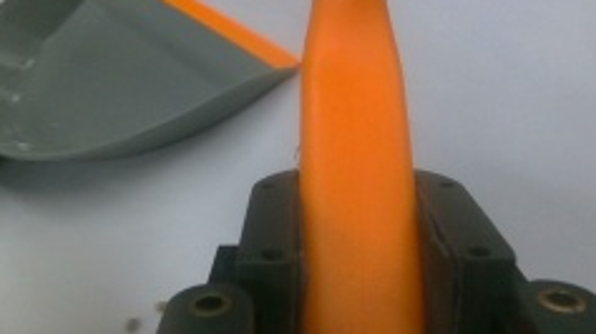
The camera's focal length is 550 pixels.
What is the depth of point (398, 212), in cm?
8.9
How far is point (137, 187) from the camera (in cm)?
26.9
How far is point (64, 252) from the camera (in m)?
0.255
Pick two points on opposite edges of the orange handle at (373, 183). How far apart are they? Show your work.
Physical size ≈ 1.9 cm
Endpoints: (303, 183), (413, 183)
Size in pixels = 413 - 303 = 110 px
